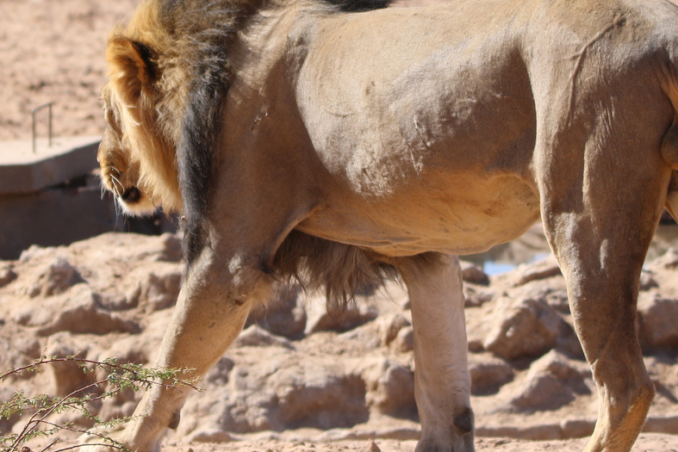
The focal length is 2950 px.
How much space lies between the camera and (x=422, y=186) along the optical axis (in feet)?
30.7

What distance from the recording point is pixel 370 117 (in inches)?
375

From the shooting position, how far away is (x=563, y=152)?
28.4 ft

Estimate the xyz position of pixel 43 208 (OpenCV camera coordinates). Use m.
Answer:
(-1.54, -0.09, 15.36)

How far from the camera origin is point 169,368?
33.4 ft

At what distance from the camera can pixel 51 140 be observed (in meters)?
16.2

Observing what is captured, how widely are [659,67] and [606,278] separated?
0.66 meters

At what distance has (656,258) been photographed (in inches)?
617

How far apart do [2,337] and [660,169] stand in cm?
459

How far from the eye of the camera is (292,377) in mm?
12016

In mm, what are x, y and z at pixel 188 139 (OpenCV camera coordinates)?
(-521, -298, 10181)

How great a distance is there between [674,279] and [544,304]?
0.85 metres

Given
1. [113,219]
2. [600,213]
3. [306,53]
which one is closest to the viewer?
[600,213]

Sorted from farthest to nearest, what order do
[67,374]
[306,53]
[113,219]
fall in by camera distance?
1. [113,219]
2. [67,374]
3. [306,53]

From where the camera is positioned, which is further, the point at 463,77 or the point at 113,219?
the point at 113,219

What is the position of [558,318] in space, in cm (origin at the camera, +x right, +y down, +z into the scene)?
(93, 40, 1254)

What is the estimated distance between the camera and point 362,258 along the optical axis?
10.7 meters

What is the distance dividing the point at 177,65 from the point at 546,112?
7.23 ft

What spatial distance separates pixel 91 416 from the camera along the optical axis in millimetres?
9738

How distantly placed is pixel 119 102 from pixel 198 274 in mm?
1133

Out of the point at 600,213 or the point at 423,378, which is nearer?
the point at 600,213

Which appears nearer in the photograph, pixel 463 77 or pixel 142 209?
pixel 463 77

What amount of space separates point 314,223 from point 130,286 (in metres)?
3.04
